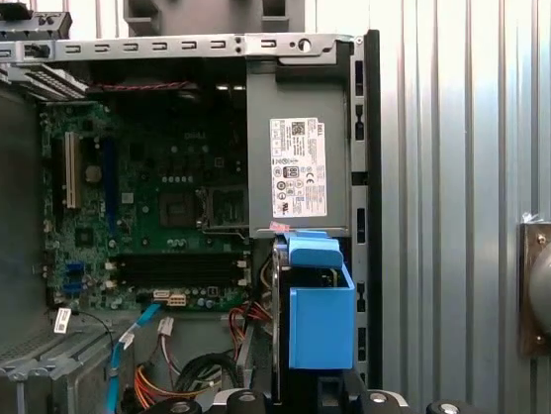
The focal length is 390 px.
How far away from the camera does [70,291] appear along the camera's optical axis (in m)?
0.45

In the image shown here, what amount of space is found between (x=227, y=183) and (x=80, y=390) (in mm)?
247

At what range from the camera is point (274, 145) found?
309 mm

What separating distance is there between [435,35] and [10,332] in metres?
0.57

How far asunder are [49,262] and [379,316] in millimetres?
374

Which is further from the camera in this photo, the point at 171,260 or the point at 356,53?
the point at 171,260

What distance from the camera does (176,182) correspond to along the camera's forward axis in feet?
1.47

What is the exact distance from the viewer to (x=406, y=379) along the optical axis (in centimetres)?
46.4

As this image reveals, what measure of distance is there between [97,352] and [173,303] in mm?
93

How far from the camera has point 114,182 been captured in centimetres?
45.1

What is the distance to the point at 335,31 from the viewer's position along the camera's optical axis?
0.47m

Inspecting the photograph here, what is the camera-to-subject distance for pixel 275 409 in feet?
0.40

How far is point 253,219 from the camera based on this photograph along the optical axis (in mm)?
308

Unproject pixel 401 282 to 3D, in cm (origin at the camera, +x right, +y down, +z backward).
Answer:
(15.1, 9.1, -46.5)

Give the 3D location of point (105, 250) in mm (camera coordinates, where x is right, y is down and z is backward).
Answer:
(-197, 50, -451)

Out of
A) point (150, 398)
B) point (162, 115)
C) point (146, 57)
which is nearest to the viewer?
point (146, 57)

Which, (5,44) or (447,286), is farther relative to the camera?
(447,286)

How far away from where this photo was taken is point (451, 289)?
46.3 cm

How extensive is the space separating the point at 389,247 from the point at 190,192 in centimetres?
24.2

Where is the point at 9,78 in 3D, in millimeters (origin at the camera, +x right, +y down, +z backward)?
(-238, -115, -351)

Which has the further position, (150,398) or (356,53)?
(150,398)

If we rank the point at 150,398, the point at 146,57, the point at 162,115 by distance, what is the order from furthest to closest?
the point at 162,115 → the point at 150,398 → the point at 146,57

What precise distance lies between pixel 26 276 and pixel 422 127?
479mm
